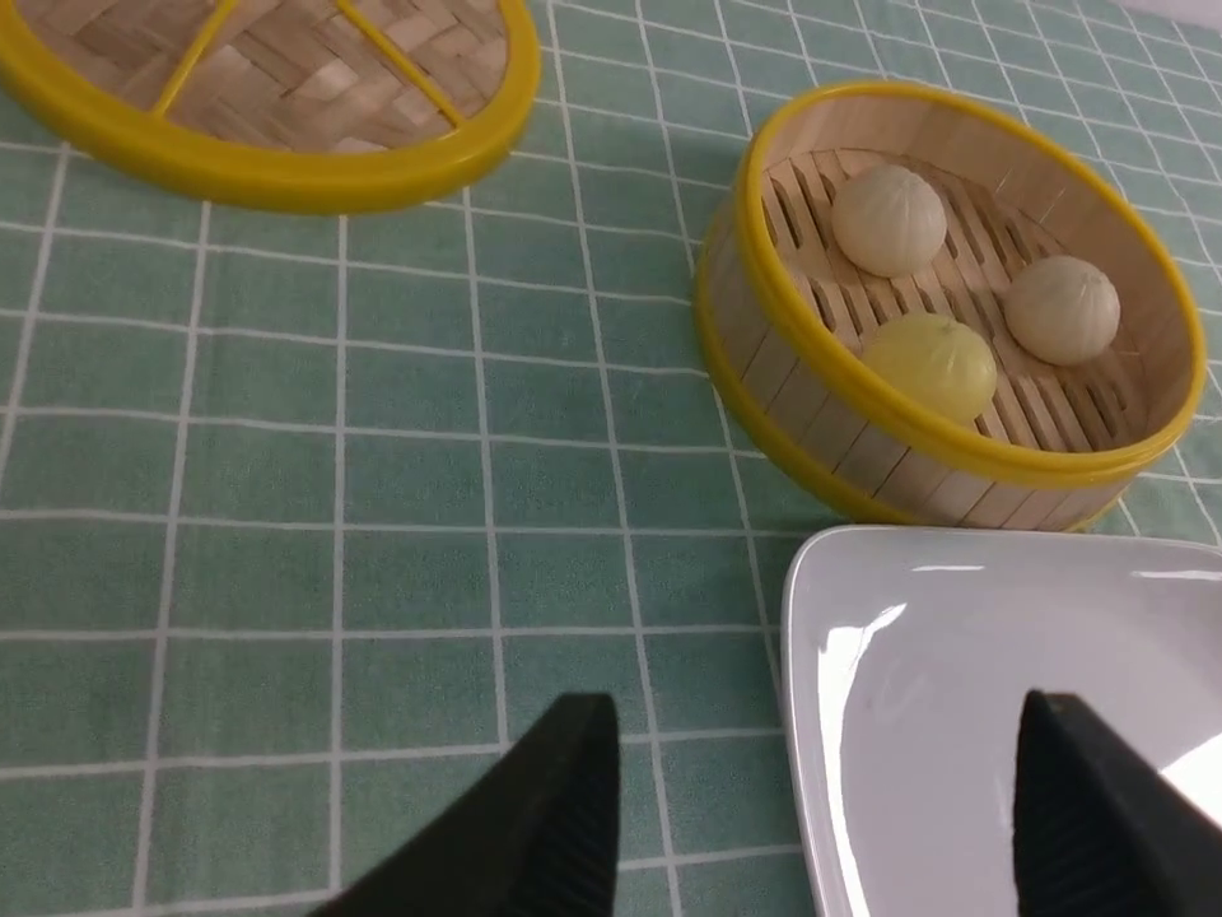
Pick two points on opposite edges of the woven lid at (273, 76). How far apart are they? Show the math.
Real span ≈ 16.2 cm
Edge pixels: (84, 76), (502, 76)
Span in pixels = 502 − 84 = 418 px
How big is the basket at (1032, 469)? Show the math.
Real span ≈ 20.0 cm
Edge pixels: (736, 181), (1145, 466)
Span in pixels = √((1145 − 736)² + (466 − 181)²) = 499 px
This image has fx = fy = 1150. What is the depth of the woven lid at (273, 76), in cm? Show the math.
Depth = focal length × real span / span in pixels = 1150 × 16.2 / 418 = 44.6 cm
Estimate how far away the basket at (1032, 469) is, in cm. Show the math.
Depth = focal length × real span / span in pixels = 1150 × 20.0 / 499 = 46.1 cm
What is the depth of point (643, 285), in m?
0.501
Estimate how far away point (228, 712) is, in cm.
33.7
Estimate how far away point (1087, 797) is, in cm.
9.3
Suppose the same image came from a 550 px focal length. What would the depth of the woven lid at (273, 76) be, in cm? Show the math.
Depth = focal length × real span / span in pixels = 550 × 16.2 / 418 = 21.3 cm
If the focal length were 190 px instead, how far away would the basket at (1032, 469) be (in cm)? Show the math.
Depth = focal length × real span / span in pixels = 190 × 20.0 / 499 = 7.6 cm
